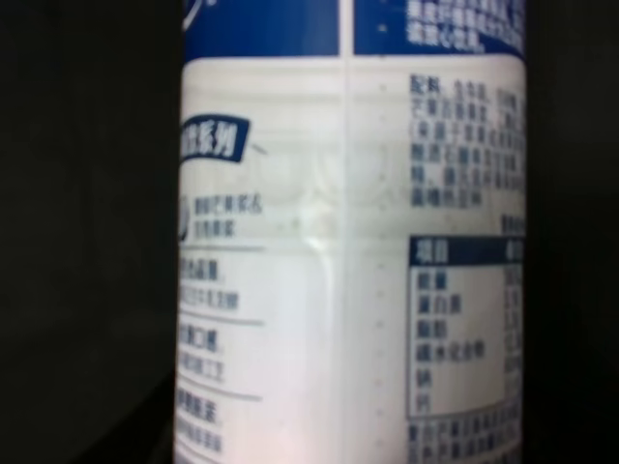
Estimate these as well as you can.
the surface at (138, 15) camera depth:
8.1 inches
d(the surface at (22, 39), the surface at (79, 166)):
1.9 inches
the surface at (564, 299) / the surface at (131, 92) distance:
6.8 inches
